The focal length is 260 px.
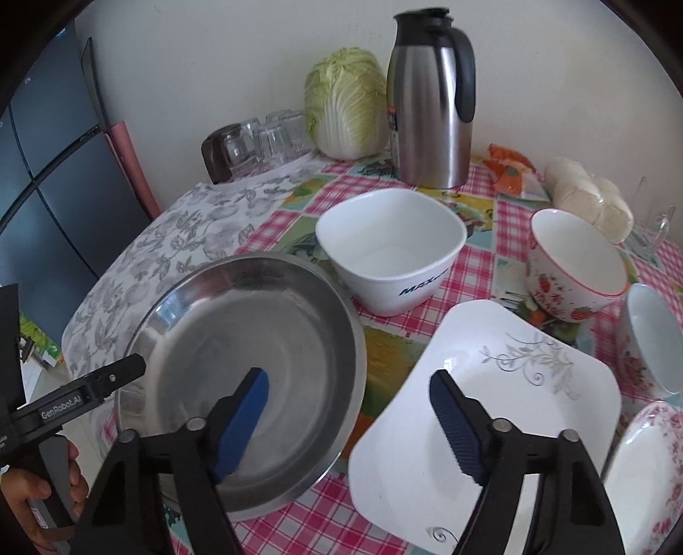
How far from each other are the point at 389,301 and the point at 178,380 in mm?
205

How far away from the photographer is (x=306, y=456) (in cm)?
14.9

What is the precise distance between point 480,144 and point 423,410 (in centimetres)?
52.4

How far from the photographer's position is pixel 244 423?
0.268 feet

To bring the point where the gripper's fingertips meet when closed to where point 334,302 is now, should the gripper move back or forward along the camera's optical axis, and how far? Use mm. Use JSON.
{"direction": "forward", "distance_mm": 69}

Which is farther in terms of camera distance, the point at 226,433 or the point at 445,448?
the point at 445,448

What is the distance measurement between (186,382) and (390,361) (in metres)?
0.184

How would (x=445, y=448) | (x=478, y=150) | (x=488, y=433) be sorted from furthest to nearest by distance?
(x=478, y=150)
(x=445, y=448)
(x=488, y=433)

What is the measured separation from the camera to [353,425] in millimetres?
136

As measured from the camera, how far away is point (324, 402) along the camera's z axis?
177mm

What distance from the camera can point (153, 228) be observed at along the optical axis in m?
0.427

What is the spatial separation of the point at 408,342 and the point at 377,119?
36.3cm

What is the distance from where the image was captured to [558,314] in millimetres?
175

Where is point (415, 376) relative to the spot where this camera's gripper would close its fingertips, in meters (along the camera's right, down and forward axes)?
(0.042, 0.011, 0.026)

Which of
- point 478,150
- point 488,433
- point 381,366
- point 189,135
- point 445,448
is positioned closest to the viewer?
point 488,433

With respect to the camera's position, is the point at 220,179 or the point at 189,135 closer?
the point at 220,179

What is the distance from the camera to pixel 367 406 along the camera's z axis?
174mm

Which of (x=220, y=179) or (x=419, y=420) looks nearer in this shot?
(x=419, y=420)

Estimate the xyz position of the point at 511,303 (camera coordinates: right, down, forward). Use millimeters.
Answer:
(152, 3, 207)

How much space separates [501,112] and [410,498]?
0.593 metres

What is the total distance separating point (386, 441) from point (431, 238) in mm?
174

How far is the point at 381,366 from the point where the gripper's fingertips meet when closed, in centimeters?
6.9

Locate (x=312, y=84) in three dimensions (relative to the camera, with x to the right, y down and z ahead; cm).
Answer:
(-5.5, -34.7, 31.1)

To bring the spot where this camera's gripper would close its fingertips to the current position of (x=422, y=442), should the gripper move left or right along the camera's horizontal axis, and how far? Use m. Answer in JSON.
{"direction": "right", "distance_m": 0.047}

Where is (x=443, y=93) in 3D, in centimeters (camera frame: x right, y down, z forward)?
(12.3, -26.3, 23.7)

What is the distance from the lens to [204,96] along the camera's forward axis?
546mm

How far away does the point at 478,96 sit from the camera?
340 millimetres
